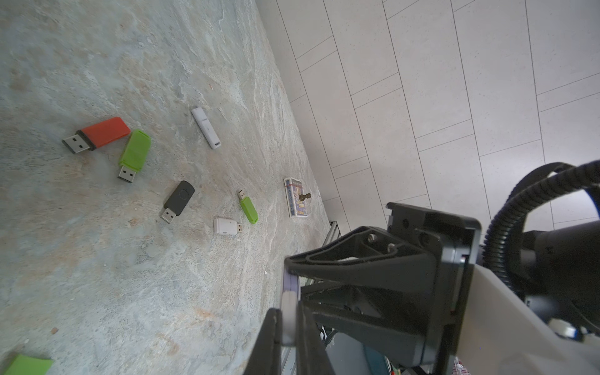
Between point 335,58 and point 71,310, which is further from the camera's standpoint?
point 335,58

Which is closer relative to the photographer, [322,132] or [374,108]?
[374,108]

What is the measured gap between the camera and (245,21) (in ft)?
1.63

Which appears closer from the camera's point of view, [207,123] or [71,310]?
[71,310]

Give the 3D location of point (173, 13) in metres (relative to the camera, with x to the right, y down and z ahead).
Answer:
(-0.170, -0.247, 0.302)

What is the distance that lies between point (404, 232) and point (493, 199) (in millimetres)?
656

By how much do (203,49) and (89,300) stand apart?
13.77 inches

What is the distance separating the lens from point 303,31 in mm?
600

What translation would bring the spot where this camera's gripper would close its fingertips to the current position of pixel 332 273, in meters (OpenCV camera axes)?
(0.024, -0.008, 0.029)

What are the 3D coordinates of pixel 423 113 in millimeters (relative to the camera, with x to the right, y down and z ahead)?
(359, -211, 570)

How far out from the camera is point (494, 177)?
562 mm

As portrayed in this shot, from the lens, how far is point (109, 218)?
0.18 m

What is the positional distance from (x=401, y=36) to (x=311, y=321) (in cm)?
68.1

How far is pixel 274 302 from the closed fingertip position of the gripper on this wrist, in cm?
27.9

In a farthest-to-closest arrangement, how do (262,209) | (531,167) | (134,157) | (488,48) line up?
(531,167) > (488,48) > (262,209) > (134,157)

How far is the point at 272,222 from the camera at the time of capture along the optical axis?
400 millimetres

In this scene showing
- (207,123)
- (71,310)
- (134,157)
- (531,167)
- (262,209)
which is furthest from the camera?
(531,167)

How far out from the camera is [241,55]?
0.44 m

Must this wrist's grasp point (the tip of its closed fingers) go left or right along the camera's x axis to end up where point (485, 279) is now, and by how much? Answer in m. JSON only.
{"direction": "right", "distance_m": 0.099}

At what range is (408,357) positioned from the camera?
0.397ft

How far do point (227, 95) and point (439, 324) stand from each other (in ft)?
1.31

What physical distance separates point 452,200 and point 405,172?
15.3 cm

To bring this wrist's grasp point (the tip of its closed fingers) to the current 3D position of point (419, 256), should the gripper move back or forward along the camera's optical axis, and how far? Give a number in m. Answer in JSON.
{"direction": "forward", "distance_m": 0.024}

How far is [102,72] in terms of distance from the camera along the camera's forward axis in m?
0.20

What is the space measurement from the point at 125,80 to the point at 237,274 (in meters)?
0.25

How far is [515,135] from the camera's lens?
0.52 m

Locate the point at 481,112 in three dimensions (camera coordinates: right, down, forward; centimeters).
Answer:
(47.9, -19.9, 52.9)
